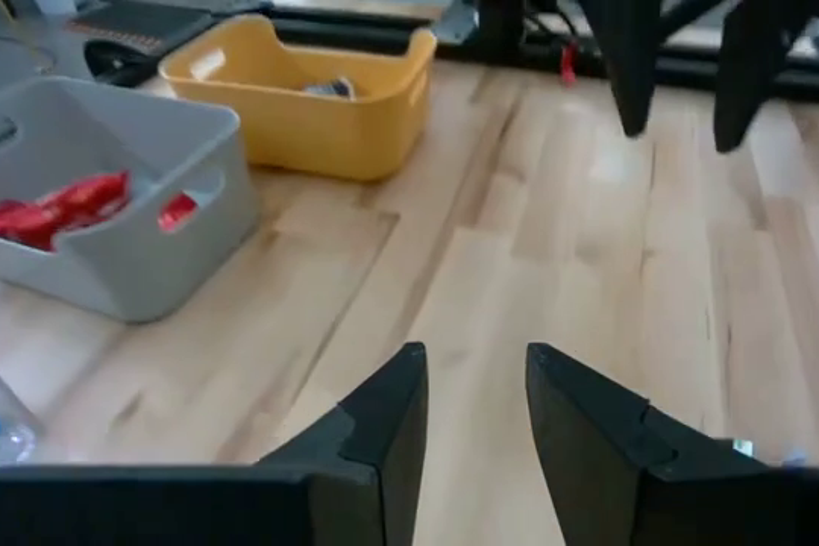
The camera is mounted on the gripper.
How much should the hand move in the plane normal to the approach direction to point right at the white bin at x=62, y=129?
It's 30.4 cm left and 3.4 cm up.

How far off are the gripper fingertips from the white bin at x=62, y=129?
43.0 cm, roughly.

